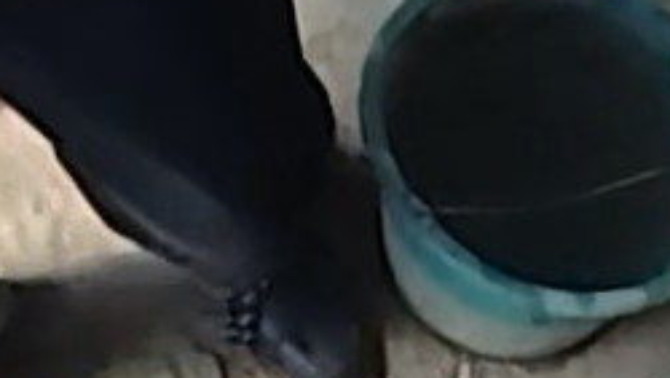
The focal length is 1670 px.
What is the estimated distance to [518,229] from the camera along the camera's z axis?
3.999 feet

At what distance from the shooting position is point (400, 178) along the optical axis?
1226 mm

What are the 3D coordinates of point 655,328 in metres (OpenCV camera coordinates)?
(0.273, 0.119, 1.433)

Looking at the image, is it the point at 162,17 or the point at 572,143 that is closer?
the point at 162,17

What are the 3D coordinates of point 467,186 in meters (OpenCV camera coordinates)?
(0.097, -0.002, 1.230)

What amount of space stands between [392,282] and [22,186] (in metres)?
0.32

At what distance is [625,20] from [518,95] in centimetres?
12.0

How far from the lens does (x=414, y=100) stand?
1.26 m

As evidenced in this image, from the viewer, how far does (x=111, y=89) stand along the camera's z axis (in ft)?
2.45

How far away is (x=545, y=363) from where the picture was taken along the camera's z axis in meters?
1.38

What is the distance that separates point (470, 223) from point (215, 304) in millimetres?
265

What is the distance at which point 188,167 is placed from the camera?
0.82 metres

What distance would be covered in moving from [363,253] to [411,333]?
0.08 meters

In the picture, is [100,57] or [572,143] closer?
[100,57]

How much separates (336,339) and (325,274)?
5.3 centimetres

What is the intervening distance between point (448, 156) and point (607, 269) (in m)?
0.14

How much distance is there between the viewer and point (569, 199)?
1232 mm

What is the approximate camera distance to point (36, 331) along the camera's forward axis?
136.1 centimetres

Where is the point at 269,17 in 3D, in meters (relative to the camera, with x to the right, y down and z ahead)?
(-0.032, -0.083, 0.812)

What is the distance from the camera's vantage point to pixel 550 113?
126.5 centimetres
